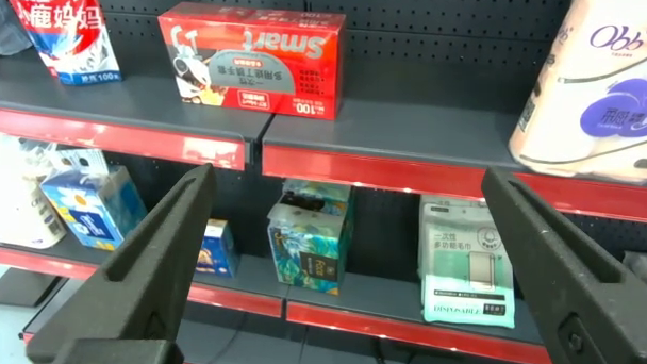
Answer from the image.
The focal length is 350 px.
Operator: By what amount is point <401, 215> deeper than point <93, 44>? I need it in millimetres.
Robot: 303
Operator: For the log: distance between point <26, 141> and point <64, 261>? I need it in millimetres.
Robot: 259
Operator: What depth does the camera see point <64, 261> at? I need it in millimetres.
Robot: 743
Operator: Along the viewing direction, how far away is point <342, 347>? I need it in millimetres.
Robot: 931
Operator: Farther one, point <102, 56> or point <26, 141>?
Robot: point <26, 141>
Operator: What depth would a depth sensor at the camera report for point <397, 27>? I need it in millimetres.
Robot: 601
